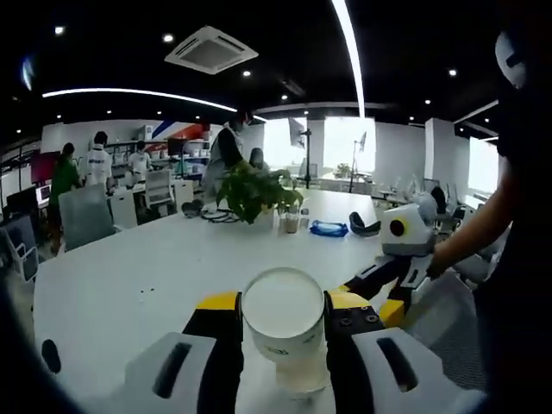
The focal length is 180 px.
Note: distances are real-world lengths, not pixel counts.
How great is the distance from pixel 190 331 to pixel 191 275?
1.655 ft

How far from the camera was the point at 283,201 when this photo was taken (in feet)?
2.667

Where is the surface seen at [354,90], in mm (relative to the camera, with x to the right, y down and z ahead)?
(1849, -2934, 3617)

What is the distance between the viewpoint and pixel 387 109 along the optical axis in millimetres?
3713

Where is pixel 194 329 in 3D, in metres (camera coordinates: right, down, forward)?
(-0.040, 0.056, 0.063)

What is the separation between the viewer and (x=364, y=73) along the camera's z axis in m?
2.680

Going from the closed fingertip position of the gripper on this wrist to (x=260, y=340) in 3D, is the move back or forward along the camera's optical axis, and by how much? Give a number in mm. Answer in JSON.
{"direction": "back", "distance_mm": 34}

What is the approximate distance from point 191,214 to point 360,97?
4145 millimetres

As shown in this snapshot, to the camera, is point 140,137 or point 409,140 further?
point 409,140

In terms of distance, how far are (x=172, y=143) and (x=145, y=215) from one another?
5.832 feet

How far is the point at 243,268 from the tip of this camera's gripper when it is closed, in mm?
464

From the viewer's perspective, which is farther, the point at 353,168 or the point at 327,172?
the point at 327,172

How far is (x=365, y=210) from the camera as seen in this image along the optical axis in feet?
4.059

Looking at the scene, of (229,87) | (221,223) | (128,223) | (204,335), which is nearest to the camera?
(204,335)

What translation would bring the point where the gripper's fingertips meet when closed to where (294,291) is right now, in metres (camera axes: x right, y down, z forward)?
(0.011, 0.001, -0.021)

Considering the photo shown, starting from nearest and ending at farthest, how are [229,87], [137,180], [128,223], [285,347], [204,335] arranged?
[204,335]
[285,347]
[128,223]
[137,180]
[229,87]

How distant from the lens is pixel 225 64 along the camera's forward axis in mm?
1962

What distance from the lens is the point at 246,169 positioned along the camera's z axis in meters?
0.841

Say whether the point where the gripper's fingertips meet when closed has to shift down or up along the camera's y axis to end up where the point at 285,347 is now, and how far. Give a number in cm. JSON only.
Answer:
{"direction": "down", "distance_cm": 3.4}

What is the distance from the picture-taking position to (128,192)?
6.441 feet

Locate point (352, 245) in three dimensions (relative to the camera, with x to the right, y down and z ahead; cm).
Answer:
(30.0, 15.8, 71.7)

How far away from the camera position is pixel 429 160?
12.005 ft

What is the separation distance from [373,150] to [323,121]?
1.835 metres

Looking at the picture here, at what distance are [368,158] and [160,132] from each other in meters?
6.461

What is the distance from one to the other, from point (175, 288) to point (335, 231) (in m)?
0.680

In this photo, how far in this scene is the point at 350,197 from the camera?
1.696 m

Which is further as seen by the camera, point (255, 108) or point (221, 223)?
point (255, 108)
